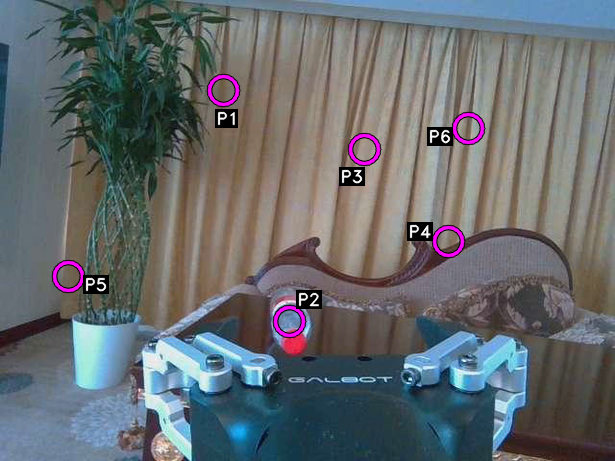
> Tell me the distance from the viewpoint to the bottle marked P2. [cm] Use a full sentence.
Along the camera's viewing axis, the bottle marked P2 is 57 centimetres out.
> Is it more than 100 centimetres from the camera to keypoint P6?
Yes
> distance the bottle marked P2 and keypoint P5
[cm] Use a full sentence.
Keypoint P5 lies at a distance from the bottle marked P2 of about 269 centimetres.
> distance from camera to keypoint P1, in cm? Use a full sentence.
Keypoint P1 has a depth from the camera of 257 centimetres.
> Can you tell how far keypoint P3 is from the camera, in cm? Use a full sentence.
The distance between the camera and keypoint P3 comes out to 255 centimetres.
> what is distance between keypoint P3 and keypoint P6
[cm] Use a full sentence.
Between keypoint P3 and keypoint P6, the distance is 70 centimetres.
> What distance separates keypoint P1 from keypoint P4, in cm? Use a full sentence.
The actual distance between keypoint P1 and keypoint P4 is close to 182 centimetres.
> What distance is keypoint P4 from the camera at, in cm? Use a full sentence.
The estimated depth of keypoint P4 from the camera is 251 centimetres.
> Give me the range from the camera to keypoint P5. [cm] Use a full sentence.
Judging by eye, keypoint P5 is 266 centimetres from the camera.
